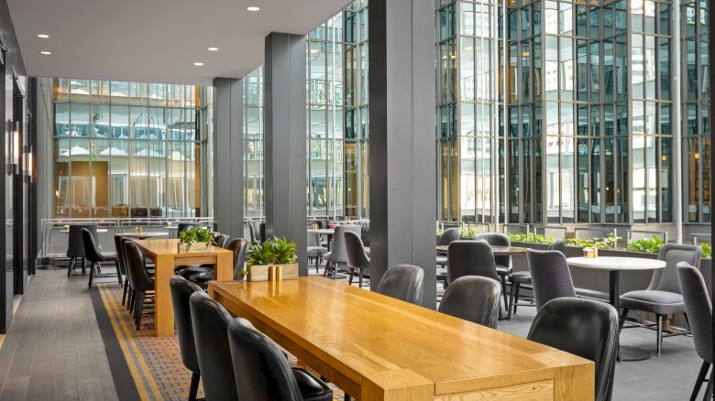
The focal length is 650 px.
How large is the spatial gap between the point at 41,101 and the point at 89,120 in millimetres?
5813

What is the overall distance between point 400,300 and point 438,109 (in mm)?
16365

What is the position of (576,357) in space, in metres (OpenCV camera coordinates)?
(0.73, 0.52, 2.16)

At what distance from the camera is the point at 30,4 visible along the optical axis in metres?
6.77

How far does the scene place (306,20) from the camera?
293 inches

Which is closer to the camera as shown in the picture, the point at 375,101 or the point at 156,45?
the point at 375,101

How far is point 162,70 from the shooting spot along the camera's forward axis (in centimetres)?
1029

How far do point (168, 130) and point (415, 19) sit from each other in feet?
58.1

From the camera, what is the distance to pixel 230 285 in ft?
13.5

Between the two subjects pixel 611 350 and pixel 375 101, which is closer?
pixel 611 350

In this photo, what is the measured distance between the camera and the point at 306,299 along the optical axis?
3463mm

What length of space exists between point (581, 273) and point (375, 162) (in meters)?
3.92

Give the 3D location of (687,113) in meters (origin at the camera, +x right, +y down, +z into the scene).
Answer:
(9.64, -2.55, 19.00)

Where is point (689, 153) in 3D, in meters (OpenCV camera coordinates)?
(9.86, -1.40, 19.33)

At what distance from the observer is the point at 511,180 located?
20.4 m

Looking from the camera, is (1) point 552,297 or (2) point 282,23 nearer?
(1) point 552,297

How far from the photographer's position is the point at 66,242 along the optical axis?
15.1 metres

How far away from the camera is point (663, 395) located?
14.5 ft

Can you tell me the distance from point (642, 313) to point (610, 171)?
12682mm

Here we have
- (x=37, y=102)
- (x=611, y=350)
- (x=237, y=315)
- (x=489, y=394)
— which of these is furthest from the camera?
(x=37, y=102)

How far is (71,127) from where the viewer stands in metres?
19.8

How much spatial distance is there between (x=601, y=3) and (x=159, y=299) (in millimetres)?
16190

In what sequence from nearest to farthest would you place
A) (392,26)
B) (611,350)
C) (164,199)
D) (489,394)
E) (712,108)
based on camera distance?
(489,394) → (611,350) → (712,108) → (392,26) → (164,199)
